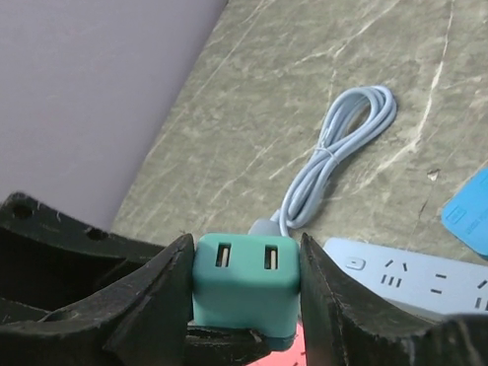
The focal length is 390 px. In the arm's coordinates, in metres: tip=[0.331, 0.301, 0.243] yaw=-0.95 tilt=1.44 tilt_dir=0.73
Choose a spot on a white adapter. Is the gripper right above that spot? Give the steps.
White adapter: pixel (428, 286)
Going straight down, the gripper lands at: (245, 246)
Error right in the image ≈ 0.010 m
Error up in the image ≈ 0.030 m (measured in the arm's xy plane; from this camera angle, the point appears below the landing spot)
Image right, in the arm's axes = (cos(yaw), sin(yaw)) = (cos(-0.95), sin(-0.95)) = (0.582, -0.813)
Image up, in the arm's axes = (-sin(yaw), cos(yaw)) = (0.813, 0.582)
Move = error right × image right + error up × image up = 0.010 × (0.582, -0.813) + 0.030 × (0.813, 0.582) = (0.030, 0.009) m
Goal = tip + move = (0.331, 0.301) + (0.030, 0.009) = (0.361, 0.310) m
Distance to move = √(0.030² + 0.009²) = 0.031 m
Lined up (within 0.02 m)? 0.031 ≥ 0.02, so no
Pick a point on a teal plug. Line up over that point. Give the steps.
Teal plug: pixel (246, 274)
Going straight down, the gripper lands at: (245, 246)
Error right in the image ≈ 0.007 m
Error up in the image ≈ -0.015 m
Image right, in the arm's axes = (cos(yaw), sin(yaw)) = (cos(-0.95), sin(-0.95)) = (0.582, -0.813)
Image up, in the arm's axes = (-sin(yaw), cos(yaw)) = (0.813, 0.582)
Move = error right × image right + error up × image up = 0.007 × (0.582, -0.813) + (-0.015) × (0.813, 0.582) = (-0.008, -0.014) m
Goal = tip + move = (0.331, 0.301) + (-0.008, -0.014) = (0.323, 0.287) m
Distance to move = √((-0.008)² + (-0.014)²) = 0.016 m
Lined up before the move (within 0.02 m)? 0.016 < 0.02, so yes
